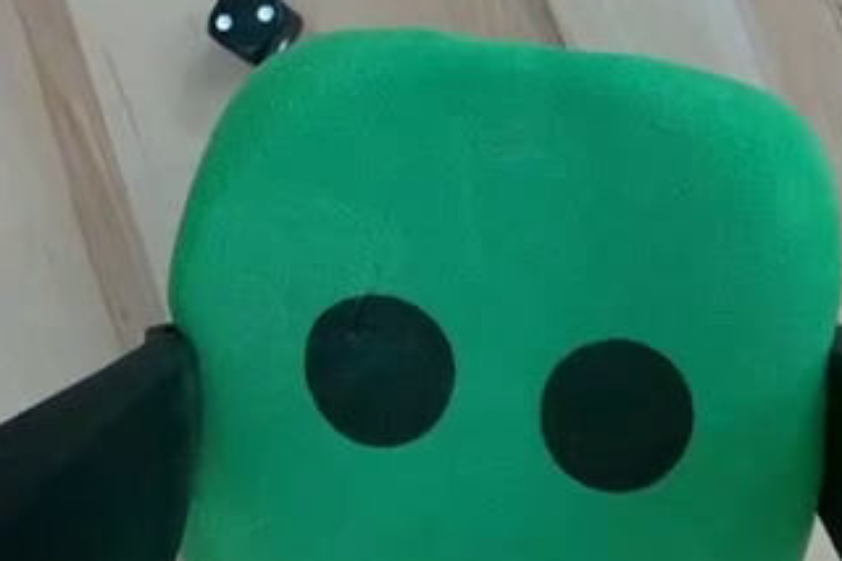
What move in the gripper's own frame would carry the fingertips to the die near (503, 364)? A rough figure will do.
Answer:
Left: 0 cm, up: 1 cm, back: 1 cm.
